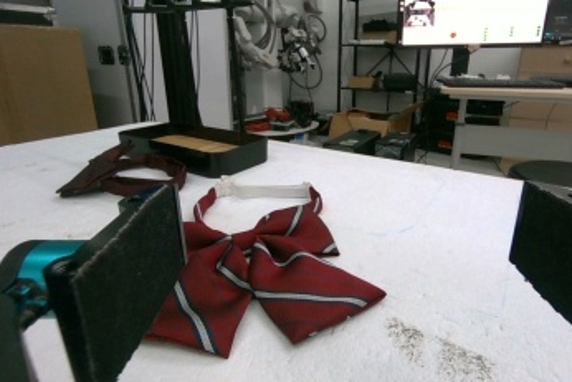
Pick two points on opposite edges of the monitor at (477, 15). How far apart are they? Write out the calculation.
Actual size: about 57.7 cm
Endpoints: (400, 15), (544, 15)
Apparent size = 544 - 400 = 144 px
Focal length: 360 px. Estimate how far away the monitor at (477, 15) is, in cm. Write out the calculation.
Distance = focal length * actual size / apparent size = 360 * 57.7 / 144 = 144.2 cm
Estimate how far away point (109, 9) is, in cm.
196.2
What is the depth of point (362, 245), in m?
0.262
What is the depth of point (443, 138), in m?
2.804
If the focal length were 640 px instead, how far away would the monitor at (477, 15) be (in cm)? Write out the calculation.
Distance = focal length * actual size / apparent size = 640 * 57.7 / 144 = 256.4 cm
